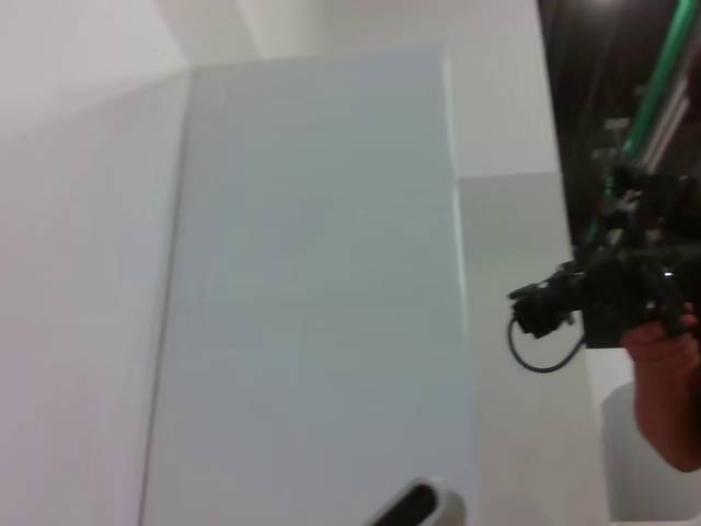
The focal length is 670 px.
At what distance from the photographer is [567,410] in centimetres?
185.2

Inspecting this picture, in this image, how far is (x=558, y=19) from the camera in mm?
4949

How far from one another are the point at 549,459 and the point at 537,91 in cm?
122.9

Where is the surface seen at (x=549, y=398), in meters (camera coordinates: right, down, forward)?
(0.574, 0.368, 1.873)

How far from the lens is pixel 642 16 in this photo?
15.639 ft

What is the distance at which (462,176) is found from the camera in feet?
7.243

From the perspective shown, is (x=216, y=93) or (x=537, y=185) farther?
(x=537, y=185)

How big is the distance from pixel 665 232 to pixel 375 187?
1.908 feet

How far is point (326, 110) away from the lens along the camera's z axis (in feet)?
3.239

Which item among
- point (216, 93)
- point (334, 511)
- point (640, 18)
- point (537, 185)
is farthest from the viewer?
point (640, 18)

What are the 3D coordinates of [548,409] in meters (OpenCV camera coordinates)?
(0.567, 0.395, 1.860)

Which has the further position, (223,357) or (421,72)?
(421,72)

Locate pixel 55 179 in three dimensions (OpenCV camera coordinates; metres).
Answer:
(-0.279, -0.085, 0.653)

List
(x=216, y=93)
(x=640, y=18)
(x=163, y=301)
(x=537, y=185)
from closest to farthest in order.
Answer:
1. (x=163, y=301)
2. (x=216, y=93)
3. (x=537, y=185)
4. (x=640, y=18)

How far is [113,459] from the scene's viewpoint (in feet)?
2.414

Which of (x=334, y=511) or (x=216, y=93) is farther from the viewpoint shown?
(x=216, y=93)

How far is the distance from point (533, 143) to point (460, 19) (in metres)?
0.611

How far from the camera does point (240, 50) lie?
59.32 inches

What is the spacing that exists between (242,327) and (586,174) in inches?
216.94

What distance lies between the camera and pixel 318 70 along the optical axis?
40.20 inches

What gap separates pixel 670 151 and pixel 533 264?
329.6cm

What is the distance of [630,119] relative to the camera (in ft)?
18.086

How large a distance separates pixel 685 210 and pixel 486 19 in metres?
1.541
